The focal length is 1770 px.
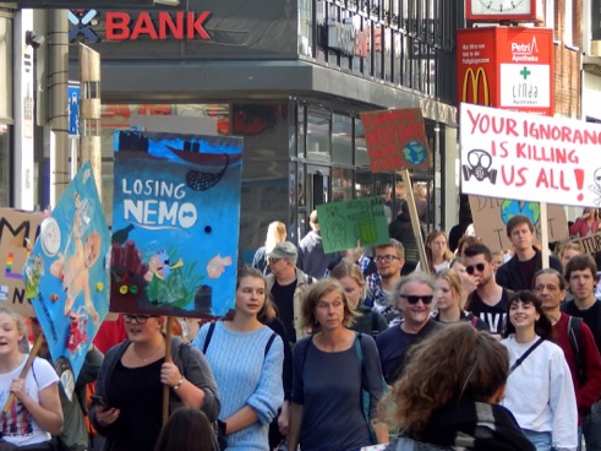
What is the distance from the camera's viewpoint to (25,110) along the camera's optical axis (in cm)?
1953

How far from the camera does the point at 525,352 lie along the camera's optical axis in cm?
853

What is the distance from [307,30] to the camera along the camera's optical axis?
26.7 meters

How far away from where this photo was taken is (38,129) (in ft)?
66.5

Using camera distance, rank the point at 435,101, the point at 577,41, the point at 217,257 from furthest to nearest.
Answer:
the point at 577,41 > the point at 435,101 > the point at 217,257

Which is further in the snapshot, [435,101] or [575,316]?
[435,101]

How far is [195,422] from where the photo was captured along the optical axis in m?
6.05

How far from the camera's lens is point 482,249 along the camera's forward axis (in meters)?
11.3

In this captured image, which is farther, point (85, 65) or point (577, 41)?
point (577, 41)

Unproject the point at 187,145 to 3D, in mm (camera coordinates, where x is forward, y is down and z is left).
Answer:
(7824, -353, 496)

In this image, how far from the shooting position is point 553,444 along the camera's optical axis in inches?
331

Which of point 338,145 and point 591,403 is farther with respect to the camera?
point 338,145

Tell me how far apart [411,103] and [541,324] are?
24406mm

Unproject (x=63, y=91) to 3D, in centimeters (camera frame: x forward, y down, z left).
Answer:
(1844, -139, 246)

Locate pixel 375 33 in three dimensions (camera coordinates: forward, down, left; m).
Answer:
(31.87, -3.44, -1.34)

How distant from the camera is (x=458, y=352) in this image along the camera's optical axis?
18.3ft

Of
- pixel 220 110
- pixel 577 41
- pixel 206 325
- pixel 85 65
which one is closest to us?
pixel 206 325

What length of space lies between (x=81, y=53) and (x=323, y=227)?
189 inches

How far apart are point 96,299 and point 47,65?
11.1 m

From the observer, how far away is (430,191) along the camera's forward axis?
3865cm

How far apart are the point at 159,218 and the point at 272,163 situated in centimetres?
1897

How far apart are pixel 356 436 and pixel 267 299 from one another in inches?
65.6

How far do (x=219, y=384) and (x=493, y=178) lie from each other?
176 inches
